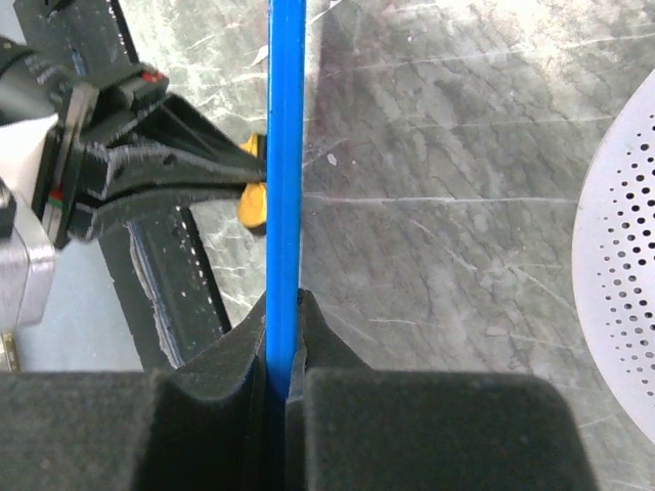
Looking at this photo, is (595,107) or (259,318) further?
(595,107)

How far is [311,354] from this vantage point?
0.089 m

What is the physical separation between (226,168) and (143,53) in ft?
0.585

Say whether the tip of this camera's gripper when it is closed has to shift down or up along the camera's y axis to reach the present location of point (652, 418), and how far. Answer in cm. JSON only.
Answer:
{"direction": "down", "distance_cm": 4.5}

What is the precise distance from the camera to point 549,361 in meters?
0.241

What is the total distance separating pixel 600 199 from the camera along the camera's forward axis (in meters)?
0.161

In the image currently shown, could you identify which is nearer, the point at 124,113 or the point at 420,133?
the point at 124,113

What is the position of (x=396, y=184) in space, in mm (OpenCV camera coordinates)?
(40, -36, 266)

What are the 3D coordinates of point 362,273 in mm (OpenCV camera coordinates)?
(22, 18, 286)

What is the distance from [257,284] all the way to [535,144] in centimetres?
20.4

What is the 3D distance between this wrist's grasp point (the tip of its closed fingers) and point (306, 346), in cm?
5.7

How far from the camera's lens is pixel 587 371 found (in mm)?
232

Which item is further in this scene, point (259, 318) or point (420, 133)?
point (420, 133)

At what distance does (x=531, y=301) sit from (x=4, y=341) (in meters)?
0.594

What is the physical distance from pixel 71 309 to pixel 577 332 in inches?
18.17

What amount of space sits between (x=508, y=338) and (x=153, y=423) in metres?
0.248

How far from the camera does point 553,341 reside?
0.238 m

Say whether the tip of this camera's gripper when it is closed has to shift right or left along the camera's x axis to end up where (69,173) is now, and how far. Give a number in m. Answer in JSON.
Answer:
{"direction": "left", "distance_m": 0.096}

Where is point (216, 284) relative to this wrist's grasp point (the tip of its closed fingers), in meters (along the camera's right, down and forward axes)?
(-0.078, 0.014, 0.208)

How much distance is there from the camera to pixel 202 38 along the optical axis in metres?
0.319

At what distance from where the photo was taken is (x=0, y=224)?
0.451 feet

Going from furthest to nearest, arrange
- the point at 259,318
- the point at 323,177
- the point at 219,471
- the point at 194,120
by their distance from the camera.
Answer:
the point at 323,177 > the point at 194,120 > the point at 259,318 > the point at 219,471

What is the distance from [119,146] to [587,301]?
202 mm

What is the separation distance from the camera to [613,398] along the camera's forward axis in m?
0.229

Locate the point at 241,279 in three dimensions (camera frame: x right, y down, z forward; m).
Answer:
(-0.067, 0.026, 0.338)

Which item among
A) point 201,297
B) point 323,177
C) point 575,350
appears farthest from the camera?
point 201,297

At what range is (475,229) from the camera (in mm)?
248
